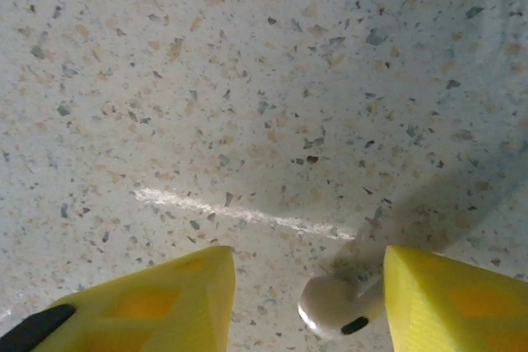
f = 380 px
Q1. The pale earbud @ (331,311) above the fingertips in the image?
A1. No

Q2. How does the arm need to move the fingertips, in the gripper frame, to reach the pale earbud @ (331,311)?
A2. Right 0.006 m; down 0.013 m; back 0.003 m

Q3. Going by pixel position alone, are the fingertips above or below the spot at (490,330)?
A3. Above

